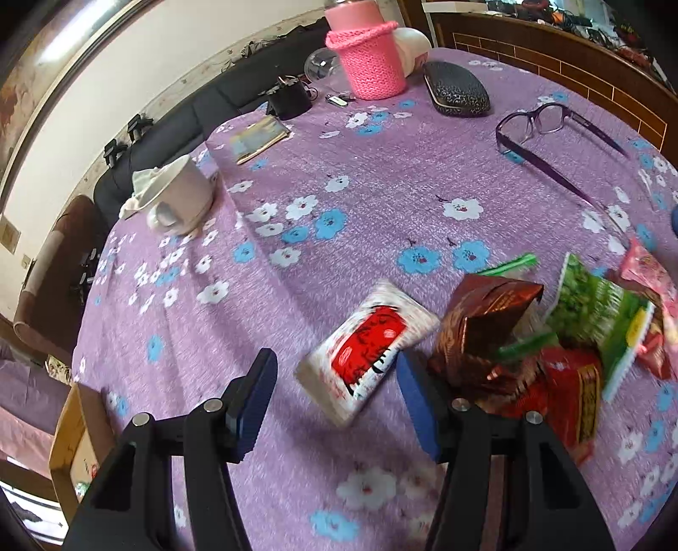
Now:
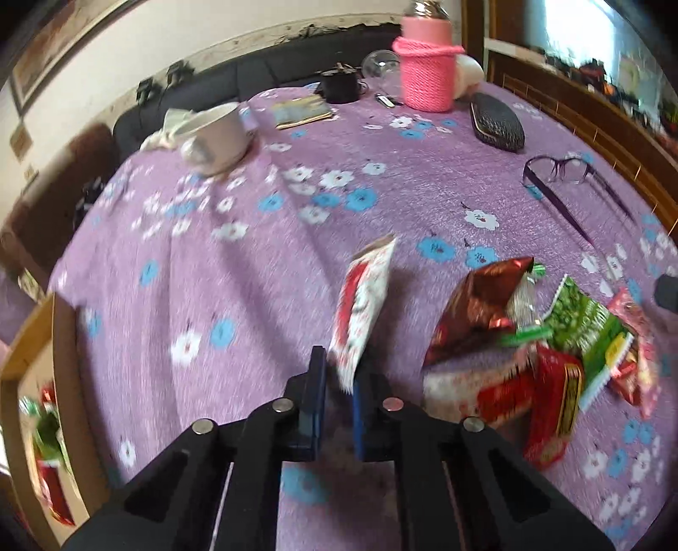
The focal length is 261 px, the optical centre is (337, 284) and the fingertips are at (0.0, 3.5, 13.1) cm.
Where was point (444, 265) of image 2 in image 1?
[430, 277]
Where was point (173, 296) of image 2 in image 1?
[181, 369]
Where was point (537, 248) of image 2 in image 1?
[530, 223]
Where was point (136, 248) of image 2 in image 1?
[137, 324]
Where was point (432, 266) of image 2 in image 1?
[417, 282]
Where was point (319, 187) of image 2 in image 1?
[286, 221]
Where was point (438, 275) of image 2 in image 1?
[425, 290]
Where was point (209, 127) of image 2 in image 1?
[167, 190]
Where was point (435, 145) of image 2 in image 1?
[397, 135]
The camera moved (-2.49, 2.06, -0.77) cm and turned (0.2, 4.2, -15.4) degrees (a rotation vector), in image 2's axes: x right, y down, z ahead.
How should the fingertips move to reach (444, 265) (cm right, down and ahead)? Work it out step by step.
In image 1: (430, 277)
Lens distortion: too large to triangulate
Estimated depth ≈ 15.2 cm
Right of the camera ≈ 6.6 cm
Down from the camera ≈ -1.2 cm
From the fingertips = (right, down, depth) − fingertips = (6.6, -1.2, 15.2) − (0.0, 3.5, 13.1) = (6.6, -4.7, 2.1) cm
Is that point where the fingertips would close? no
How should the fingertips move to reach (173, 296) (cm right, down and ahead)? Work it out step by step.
In image 1: (181, 369)
Lens distortion: too large to triangulate
Estimated depth ≈ 16.3 cm
Right of the camera ≈ -12.0 cm
Down from the camera ≈ 0.9 cm
From the fingertips = (right, down, depth) − fingertips = (-12.0, 0.9, 16.3) − (0.0, 3.5, 13.1) = (-12.0, -2.6, 3.2) cm
Is that point where the fingertips would close? no
